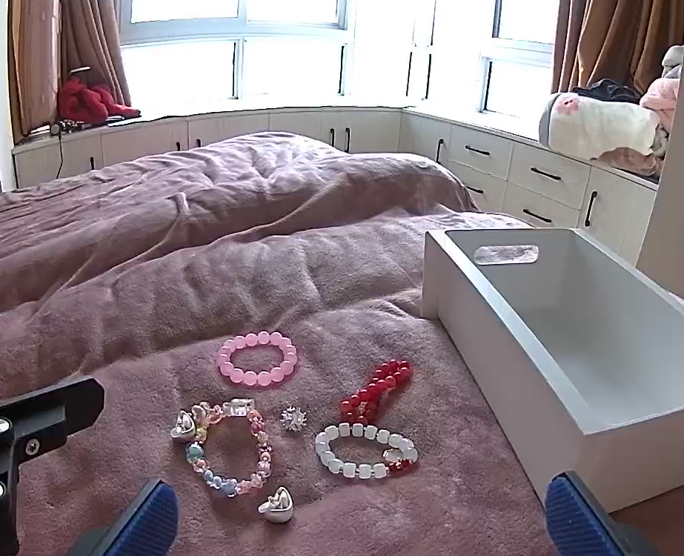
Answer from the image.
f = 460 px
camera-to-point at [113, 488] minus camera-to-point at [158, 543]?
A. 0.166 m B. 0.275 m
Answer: A
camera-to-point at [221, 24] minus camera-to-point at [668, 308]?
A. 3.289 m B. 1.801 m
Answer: B
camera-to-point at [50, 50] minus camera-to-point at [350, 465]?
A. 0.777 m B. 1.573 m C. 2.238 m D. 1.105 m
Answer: D
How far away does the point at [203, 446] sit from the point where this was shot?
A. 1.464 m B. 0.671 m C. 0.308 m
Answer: C
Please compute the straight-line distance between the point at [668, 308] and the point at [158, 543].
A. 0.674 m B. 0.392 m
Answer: B
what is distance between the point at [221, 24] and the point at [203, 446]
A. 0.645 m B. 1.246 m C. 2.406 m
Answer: C
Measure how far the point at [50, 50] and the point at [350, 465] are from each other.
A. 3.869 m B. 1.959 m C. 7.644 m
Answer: B
